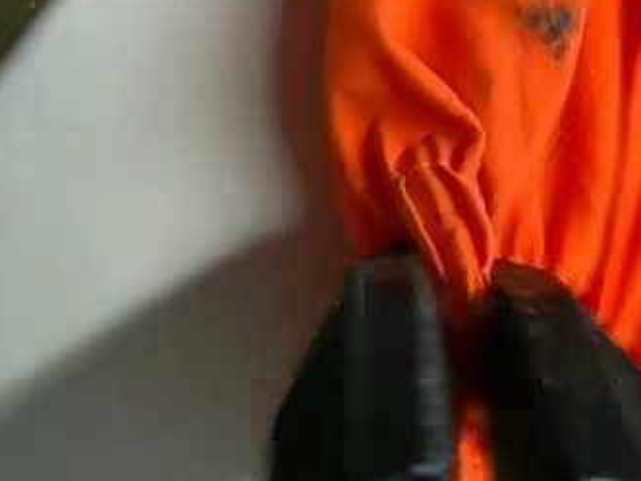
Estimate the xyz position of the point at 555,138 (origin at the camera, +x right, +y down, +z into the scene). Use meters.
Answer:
(0.035, -0.015, 0.111)

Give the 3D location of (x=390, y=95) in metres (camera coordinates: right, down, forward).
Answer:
(0.008, -0.017, 0.089)

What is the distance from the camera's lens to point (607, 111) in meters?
0.11

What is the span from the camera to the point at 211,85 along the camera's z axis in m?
0.10

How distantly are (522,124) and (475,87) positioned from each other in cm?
1.0

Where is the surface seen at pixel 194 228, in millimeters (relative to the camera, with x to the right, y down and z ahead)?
(-16, -1, 97)

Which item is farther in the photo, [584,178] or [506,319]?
[584,178]

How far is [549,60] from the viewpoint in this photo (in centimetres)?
10.0

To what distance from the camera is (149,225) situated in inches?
3.70

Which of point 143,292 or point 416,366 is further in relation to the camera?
point 143,292

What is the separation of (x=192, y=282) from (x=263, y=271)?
0.033ft

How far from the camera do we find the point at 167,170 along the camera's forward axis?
0.308 ft

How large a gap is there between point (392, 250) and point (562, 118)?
0.04 meters

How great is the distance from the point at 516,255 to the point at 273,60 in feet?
0.14

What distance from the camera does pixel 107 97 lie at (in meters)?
0.09

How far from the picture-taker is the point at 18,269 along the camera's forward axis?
0.289 ft

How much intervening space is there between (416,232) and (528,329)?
19 millimetres

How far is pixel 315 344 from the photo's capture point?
76 millimetres

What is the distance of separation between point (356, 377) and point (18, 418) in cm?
4.5

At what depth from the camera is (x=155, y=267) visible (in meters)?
0.10

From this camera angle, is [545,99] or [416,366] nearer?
[416,366]
